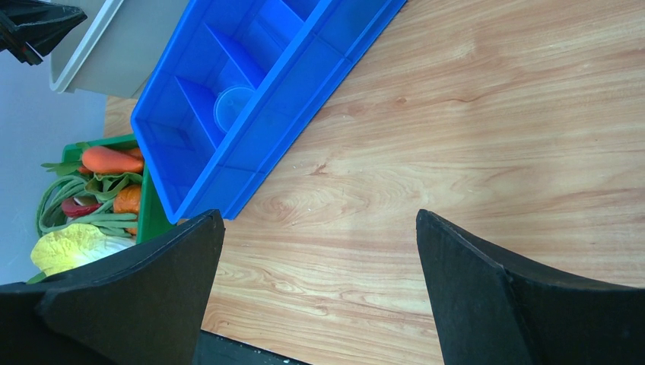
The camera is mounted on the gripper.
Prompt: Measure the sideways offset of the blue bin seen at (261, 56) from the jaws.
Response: Left: 2.8 inches

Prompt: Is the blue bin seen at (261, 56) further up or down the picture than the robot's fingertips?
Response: Up

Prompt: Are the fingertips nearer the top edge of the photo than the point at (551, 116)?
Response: No

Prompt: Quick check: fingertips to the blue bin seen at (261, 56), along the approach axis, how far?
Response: About 12.3 inches

